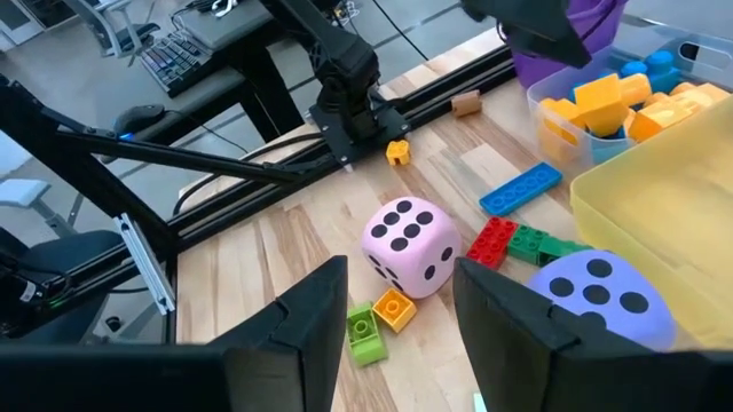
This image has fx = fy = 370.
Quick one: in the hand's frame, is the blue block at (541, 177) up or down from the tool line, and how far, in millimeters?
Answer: 67 down
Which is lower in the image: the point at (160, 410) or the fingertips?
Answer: the point at (160, 410)
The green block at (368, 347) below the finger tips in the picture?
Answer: yes
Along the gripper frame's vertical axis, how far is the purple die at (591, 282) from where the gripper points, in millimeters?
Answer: 96 down
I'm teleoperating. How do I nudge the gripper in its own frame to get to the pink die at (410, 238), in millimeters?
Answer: 30 to the right, then 100 down, then 235 forward
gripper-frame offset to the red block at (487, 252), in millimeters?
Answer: 116 to the right, then 128 down, then 260 forward
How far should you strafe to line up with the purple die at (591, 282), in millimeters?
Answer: 159 to the right
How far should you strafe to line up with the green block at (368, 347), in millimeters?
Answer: 11 to the left
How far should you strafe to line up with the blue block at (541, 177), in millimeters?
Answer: 196 to the right
